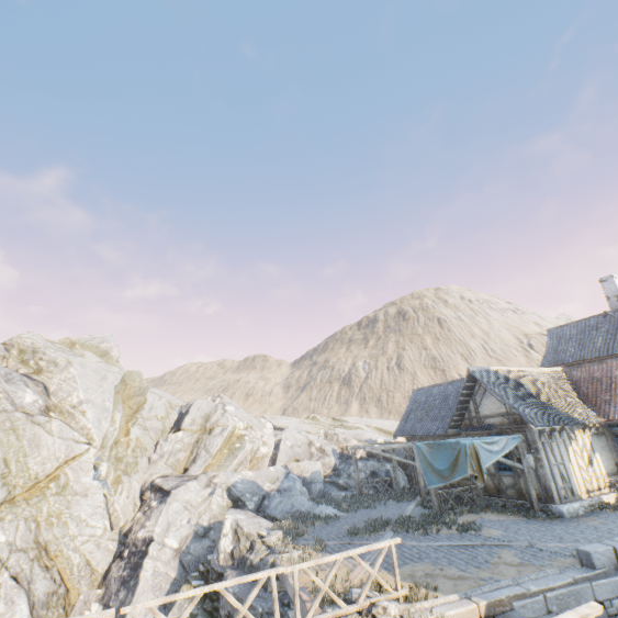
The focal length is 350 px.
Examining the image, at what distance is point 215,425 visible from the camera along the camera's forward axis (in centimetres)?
2455

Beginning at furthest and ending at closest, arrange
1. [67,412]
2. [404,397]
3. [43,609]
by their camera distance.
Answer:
[404,397] > [67,412] > [43,609]

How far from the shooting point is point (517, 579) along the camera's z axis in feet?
30.2

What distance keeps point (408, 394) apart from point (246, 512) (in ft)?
213

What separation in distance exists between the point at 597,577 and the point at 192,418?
22440 millimetres

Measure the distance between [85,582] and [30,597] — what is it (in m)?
2.22

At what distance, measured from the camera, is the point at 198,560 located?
655 inches

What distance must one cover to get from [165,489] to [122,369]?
408 inches

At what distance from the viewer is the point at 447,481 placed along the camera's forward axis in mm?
15509

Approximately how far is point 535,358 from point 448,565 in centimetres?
8320

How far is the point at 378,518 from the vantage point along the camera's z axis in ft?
55.4

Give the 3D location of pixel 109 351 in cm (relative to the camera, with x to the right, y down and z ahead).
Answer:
(-1522, 327, 2626)

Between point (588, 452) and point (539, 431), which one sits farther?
point (588, 452)

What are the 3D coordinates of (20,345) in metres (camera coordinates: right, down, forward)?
(-18.55, 2.34, 21.96)

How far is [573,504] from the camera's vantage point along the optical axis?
1505cm

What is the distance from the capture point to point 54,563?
600 inches

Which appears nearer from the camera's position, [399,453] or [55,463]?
[55,463]

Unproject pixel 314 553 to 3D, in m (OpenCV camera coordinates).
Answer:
(0.16, 8.59, 12.60)

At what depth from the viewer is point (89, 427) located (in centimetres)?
1959

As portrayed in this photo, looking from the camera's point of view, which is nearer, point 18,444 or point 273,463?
point 18,444

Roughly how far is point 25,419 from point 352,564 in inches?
672

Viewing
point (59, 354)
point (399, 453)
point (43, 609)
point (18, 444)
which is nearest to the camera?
point (43, 609)

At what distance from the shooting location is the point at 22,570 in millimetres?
14159
